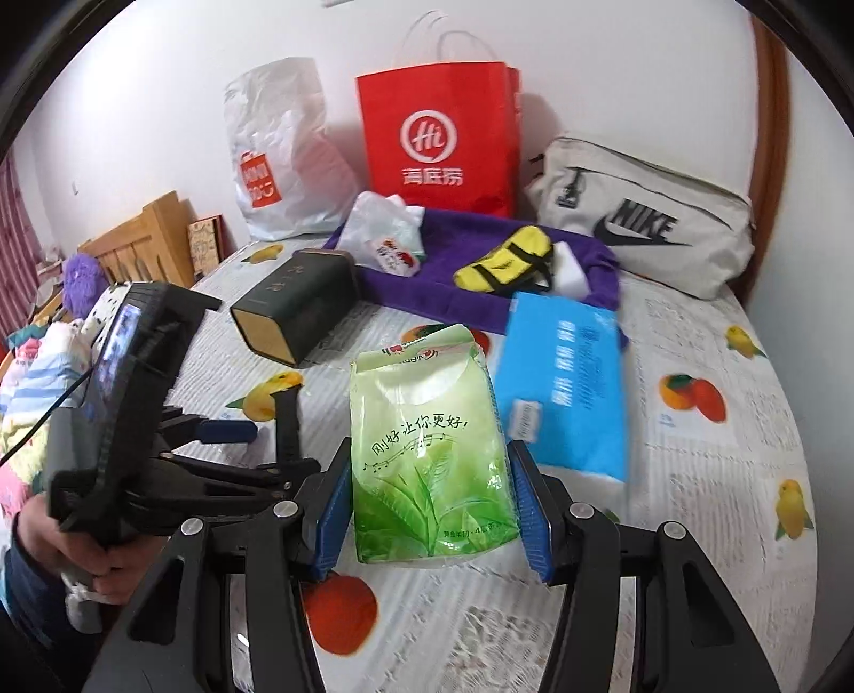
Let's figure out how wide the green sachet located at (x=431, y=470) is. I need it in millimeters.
About 49mm.
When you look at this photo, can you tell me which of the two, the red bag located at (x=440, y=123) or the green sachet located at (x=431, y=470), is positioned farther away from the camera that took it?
The red bag is further away.
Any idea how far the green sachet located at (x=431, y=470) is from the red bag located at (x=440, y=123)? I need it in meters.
Around 0.467m.
